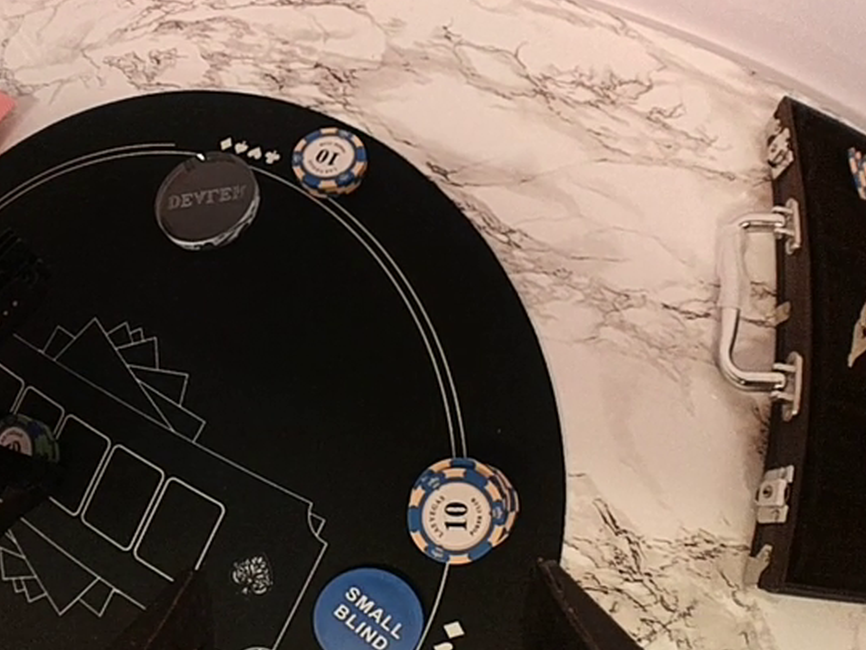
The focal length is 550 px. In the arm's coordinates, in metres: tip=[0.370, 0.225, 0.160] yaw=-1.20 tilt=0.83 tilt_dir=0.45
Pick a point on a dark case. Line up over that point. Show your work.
Dark case: at (810, 146)
Where the gripper would land: (393, 556)
Offset right in the picture ≈ 0.267 m
Offset up in the picture ≈ 0.203 m
Picture right, in the arm's axes = (cos(yaw), sin(yaw)) = (cos(-1.20), sin(-1.20)) = (0.362, -0.932)
Picture up, in the arm's axes = (-sin(yaw), cos(yaw)) = (0.932, 0.362)
Move = offset right × picture right + offset up × picture up = 0.267 × (0.362, -0.932) + 0.203 × (0.932, 0.362) = (0.286, -0.175) m
Target = tip + move = (0.370, 0.225) + (0.286, -0.175) = (0.656, 0.050) m
Distance to move = √(0.286² + (-0.175)²) = 0.335 m
Lined up before the move (within 0.02 m)? 0.335 ≥ 0.02, so no
